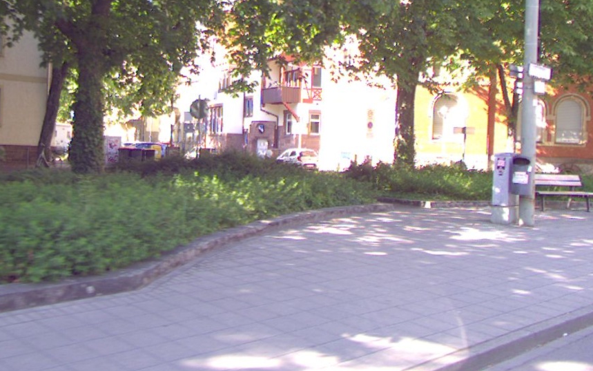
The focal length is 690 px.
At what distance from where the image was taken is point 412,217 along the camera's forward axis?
43.1 ft

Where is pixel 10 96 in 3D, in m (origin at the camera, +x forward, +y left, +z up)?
(28.54, 12.60, 3.78)

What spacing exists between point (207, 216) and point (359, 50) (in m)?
10.1

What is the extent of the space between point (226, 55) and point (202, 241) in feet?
40.8

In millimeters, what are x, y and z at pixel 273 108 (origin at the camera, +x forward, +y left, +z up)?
(61030, 2126, 6577)

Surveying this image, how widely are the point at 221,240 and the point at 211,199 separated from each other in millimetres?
1046

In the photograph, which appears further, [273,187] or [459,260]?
[273,187]

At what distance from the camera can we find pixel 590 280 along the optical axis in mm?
8652

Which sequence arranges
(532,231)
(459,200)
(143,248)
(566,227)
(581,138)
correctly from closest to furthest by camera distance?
(143,248) → (532,231) → (566,227) → (459,200) → (581,138)

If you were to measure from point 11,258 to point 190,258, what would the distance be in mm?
2361

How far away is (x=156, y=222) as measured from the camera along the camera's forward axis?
279 inches

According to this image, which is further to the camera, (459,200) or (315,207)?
(459,200)

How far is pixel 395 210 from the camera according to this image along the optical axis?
14467 mm

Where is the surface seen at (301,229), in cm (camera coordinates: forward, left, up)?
(1060, -4, -62)

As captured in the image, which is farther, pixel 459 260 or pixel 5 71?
pixel 5 71

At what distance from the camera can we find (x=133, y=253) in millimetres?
6391

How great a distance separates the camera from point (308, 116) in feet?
192

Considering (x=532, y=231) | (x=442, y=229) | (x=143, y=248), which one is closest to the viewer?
(x=143, y=248)

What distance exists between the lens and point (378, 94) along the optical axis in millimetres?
42644

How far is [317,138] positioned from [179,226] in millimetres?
52199

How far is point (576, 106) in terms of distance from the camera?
4132 cm

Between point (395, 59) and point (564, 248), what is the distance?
8.13 m

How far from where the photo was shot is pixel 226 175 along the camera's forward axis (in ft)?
42.6
